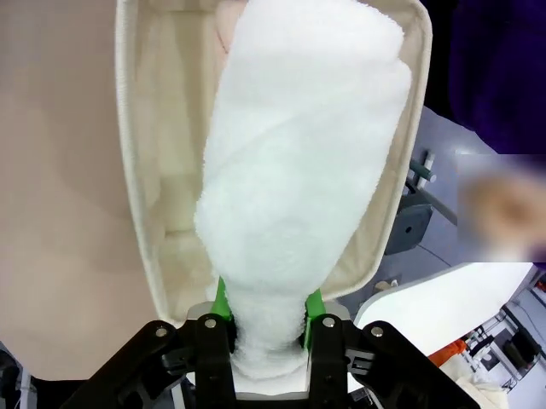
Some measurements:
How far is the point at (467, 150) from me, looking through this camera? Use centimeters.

I'd estimate 163.1 cm.

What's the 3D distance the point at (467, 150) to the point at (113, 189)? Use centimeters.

approx 194.7 cm

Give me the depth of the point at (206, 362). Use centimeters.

I'd say 8.8 cm.

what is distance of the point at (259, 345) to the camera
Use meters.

Depth: 0.121 m.

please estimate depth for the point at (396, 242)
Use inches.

Roughly 53.5 in.

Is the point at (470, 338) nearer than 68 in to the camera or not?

No.

